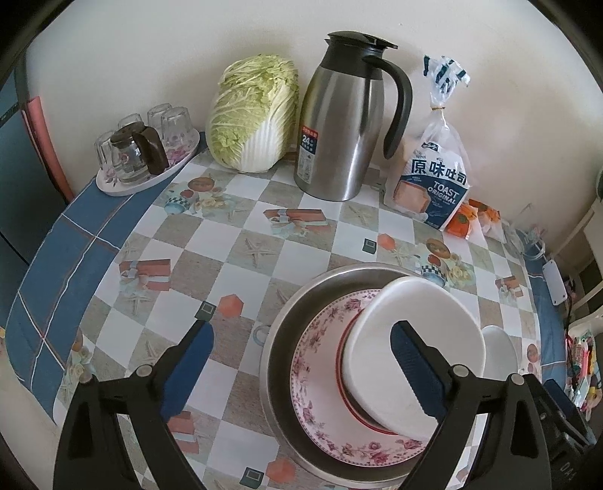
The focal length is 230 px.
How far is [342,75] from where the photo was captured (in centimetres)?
22.7

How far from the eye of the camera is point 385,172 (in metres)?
0.45

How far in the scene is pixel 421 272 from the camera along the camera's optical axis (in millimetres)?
318

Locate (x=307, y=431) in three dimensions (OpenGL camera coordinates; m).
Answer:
(0.005, -0.140, -0.150)

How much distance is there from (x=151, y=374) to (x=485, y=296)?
0.45 meters

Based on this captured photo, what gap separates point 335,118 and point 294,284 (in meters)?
0.23

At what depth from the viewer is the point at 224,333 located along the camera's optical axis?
24.5 centimetres

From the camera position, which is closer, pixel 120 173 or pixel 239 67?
pixel 239 67

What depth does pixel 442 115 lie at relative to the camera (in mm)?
265

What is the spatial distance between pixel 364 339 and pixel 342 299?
0.08 meters

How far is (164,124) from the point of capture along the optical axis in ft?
1.23

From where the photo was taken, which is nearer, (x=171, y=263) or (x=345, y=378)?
(x=345, y=378)

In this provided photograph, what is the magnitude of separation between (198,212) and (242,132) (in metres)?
0.14

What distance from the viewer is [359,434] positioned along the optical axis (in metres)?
0.17

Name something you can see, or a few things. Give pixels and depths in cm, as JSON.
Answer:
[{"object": "white bowl", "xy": [382, 352], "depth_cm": 15.5}, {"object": "steel thermos jug", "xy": [351, 124], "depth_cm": 27.8}, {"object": "floral plate", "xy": [320, 362], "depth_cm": 20.6}, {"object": "toast bag", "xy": [433, 177], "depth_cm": 29.8}, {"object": "steel plate", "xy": [286, 324], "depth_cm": 20.6}, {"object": "napa cabbage", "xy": [253, 113], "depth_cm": 27.7}]

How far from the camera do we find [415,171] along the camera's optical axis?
1.009 feet

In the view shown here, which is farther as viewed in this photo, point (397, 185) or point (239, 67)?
point (397, 185)

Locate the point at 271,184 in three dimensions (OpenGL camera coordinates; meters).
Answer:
(-0.051, 0.131, -0.391)
